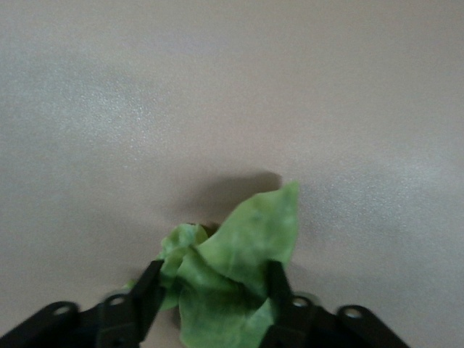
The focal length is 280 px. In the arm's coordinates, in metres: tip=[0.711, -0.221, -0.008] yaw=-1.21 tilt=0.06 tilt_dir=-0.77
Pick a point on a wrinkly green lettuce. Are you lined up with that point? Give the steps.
Wrinkly green lettuce: pixel (213, 275)
Going straight down, the gripper lands at: (216, 283)
Offset right in the picture ≈ -0.001 m
Offset up in the picture ≈ 0.017 m
Picture right, in the arm's axes = (cos(yaw), sin(yaw)) = (cos(-1.21), sin(-1.21)) = (0.353, -0.936)
Picture up, in the arm's axes = (-sin(yaw), cos(yaw)) = (0.936, 0.353)
Move = offset right · picture right + offset up · picture up = -0.001 · (0.353, -0.936) + 0.017 · (0.936, 0.353) = (0.016, 0.007) m
Goal = tip + move = (0.711, -0.221) + (0.016, 0.007) = (0.727, -0.214) m
Length of the move = √(0.016² + 0.007²) = 0.017 m
Lined up (within 0.02 m)? 0.017 < 0.02, so yes
